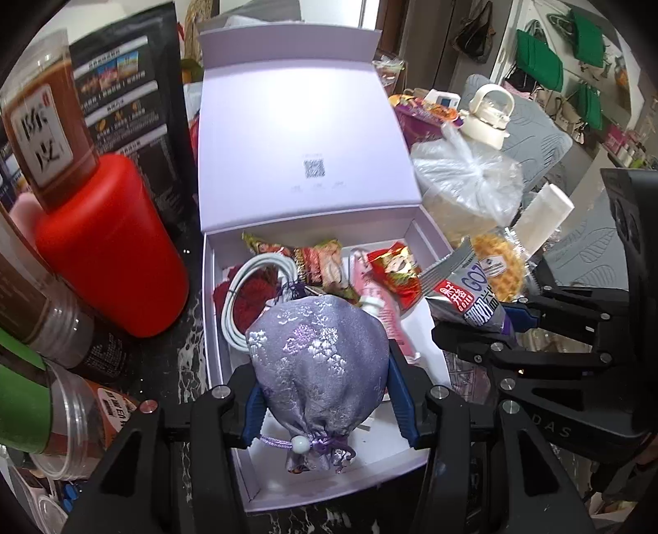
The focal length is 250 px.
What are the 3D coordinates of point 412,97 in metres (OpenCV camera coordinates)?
(0.157, -0.325, 0.384)

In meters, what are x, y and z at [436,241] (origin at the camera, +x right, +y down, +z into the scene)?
(0.109, -0.026, 0.241)

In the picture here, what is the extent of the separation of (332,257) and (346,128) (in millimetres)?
144

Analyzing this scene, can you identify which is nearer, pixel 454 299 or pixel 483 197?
pixel 454 299

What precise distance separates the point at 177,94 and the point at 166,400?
0.286 meters

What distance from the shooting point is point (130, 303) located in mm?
154

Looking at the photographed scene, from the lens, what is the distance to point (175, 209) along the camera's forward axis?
24.1 cm

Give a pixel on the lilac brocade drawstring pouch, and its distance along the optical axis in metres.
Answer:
(318, 370), 0.080 metres

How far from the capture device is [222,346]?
0.597 feet

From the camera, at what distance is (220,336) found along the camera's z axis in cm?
18.1

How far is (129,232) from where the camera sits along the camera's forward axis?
131 millimetres

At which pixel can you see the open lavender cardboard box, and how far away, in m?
(213, 312), 0.177 m

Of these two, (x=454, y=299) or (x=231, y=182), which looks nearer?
(x=454, y=299)

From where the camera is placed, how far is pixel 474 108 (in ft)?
1.115

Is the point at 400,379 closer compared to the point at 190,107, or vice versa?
the point at 400,379

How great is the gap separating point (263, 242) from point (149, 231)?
0.100m

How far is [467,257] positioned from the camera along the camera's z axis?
0.136m

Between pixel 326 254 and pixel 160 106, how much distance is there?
8.47 inches

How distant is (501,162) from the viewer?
240 mm
